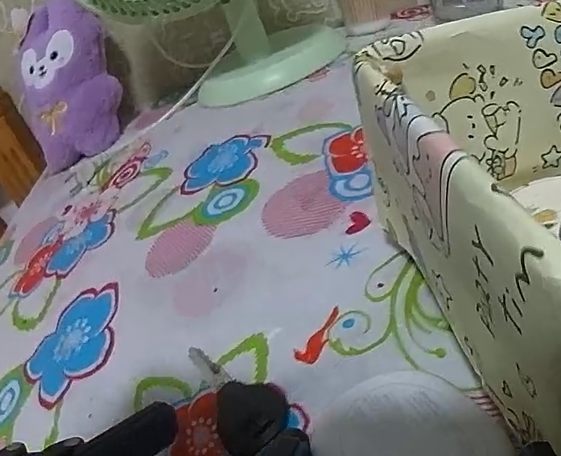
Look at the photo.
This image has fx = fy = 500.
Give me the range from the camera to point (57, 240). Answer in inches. 17.0
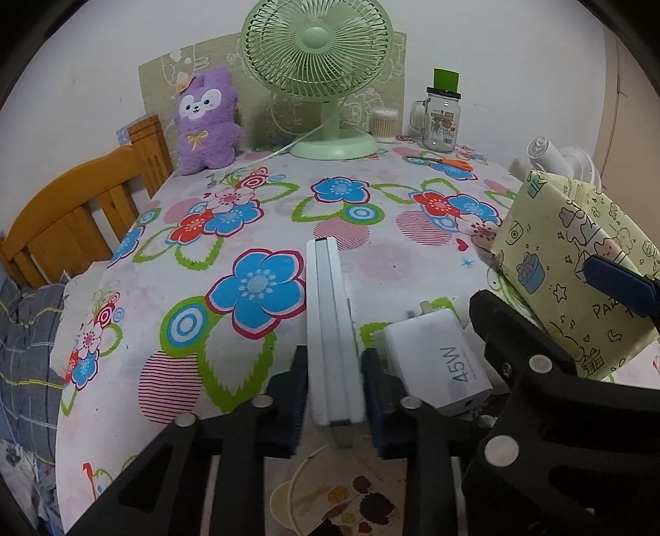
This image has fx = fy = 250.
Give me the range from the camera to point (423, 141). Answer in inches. 17.4
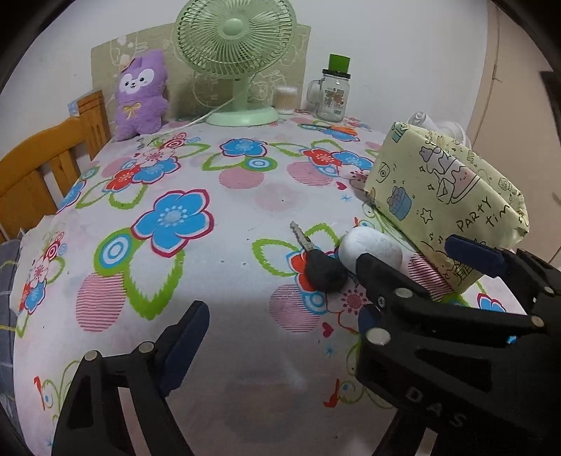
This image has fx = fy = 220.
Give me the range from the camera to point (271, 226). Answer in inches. 7.5
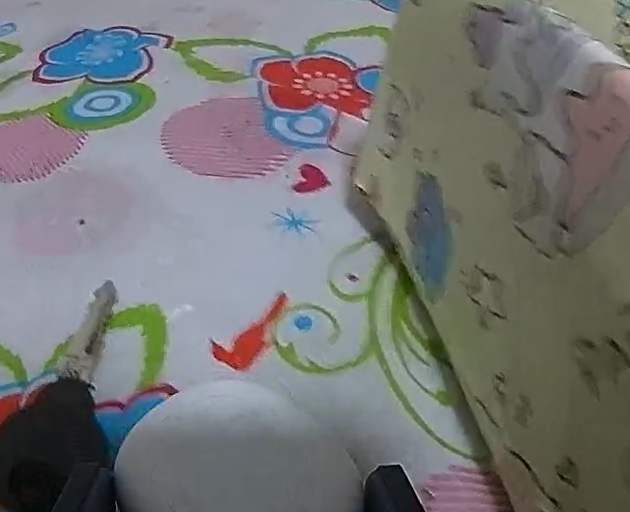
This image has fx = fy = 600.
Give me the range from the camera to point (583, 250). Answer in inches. 3.7
